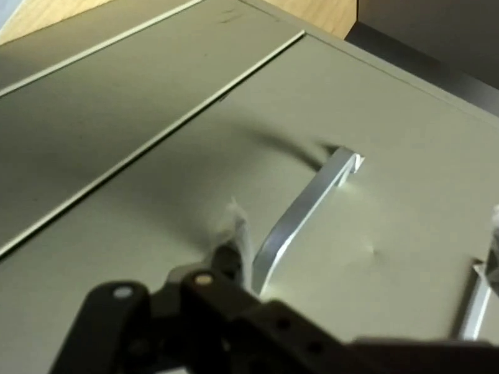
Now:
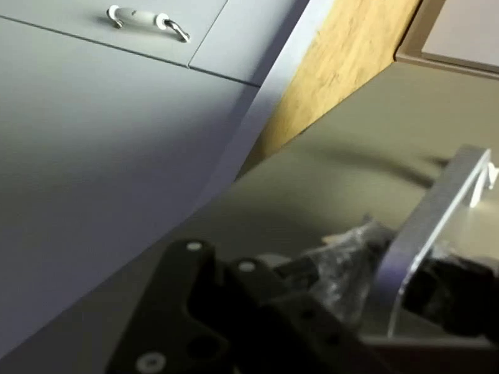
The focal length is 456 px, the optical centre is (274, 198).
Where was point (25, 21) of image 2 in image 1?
out of view
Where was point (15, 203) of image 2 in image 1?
out of view
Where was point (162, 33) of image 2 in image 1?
out of view
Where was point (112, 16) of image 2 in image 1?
out of view
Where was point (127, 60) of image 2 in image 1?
out of view
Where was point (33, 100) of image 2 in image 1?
out of view
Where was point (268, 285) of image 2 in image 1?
on the gripper
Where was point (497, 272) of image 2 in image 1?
on the gripper
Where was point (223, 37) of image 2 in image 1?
out of view
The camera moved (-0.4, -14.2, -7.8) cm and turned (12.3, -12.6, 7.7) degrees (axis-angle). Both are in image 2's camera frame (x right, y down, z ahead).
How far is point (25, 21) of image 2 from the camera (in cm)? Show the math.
Same point in image 1: out of view, so can't triangulate
Estimated depth ≈ 66.4 cm
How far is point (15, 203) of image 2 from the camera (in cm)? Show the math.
Same point in image 1: out of view, so can't triangulate
Estimated depth ≈ 55.3 cm
